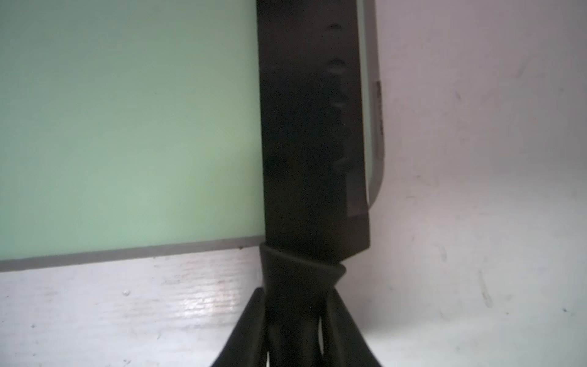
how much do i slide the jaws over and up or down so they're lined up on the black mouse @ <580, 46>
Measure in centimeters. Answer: I can't find the black mouse in this picture.
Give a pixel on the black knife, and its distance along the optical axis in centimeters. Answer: <311, 127>, 8.1 cm
